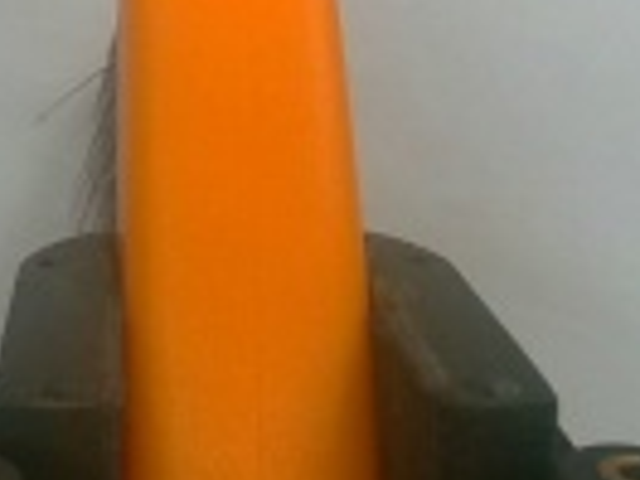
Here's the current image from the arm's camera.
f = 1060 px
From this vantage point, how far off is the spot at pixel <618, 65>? 20.9 cm
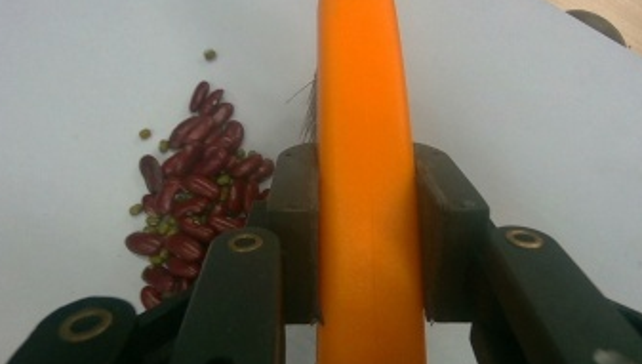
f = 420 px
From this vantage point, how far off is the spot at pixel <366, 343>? 7.4 cm
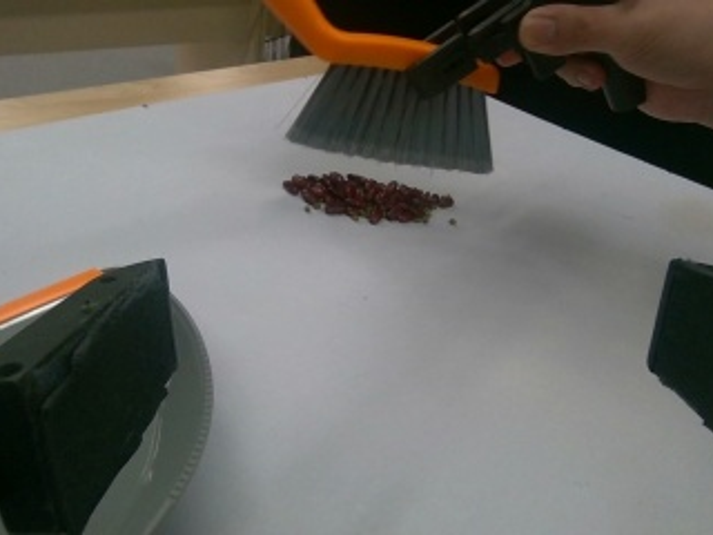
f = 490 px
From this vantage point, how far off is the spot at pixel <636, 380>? 26.8 cm
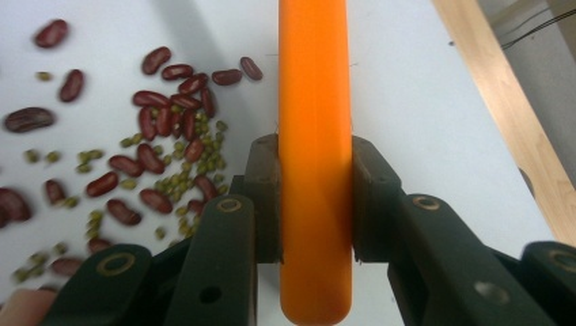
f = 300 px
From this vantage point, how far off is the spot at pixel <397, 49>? 22.0 cm
